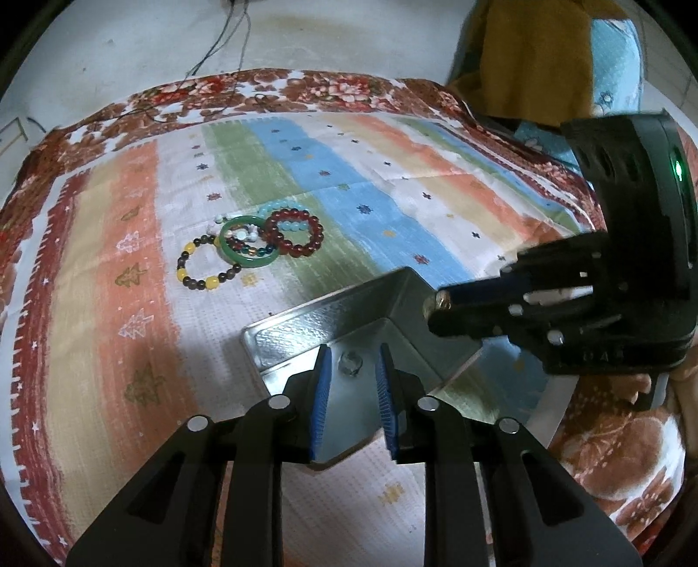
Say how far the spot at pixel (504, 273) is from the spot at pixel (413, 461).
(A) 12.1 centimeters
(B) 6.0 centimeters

A

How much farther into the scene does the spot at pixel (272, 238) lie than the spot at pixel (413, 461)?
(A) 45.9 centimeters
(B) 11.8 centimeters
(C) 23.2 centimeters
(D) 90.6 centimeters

C

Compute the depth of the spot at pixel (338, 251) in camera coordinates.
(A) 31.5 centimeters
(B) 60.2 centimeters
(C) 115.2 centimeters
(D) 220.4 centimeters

A

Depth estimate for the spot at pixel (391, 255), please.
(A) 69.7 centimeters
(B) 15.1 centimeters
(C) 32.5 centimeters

C

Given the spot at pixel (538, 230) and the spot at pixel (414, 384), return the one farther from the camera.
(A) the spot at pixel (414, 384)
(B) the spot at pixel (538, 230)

B

